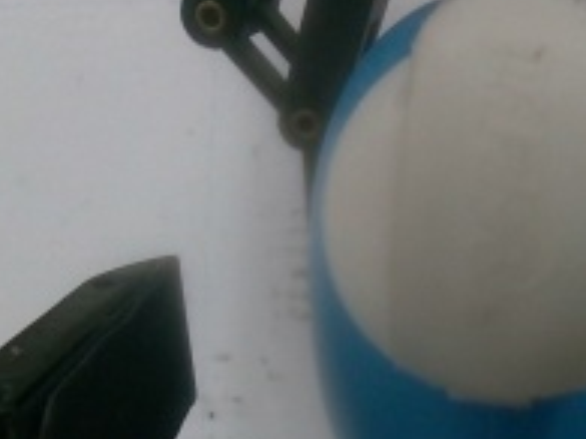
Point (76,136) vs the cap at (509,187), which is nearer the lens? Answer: cap at (509,187)
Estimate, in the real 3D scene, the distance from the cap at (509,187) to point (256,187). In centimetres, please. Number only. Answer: 31.5
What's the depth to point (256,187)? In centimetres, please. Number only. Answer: 36.3
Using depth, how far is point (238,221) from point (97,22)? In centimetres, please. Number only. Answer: 14.3
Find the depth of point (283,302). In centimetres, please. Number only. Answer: 35.2
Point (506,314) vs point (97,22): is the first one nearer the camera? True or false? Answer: True
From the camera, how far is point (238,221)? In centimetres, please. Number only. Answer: 36.4
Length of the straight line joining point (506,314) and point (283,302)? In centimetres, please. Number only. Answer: 30.0
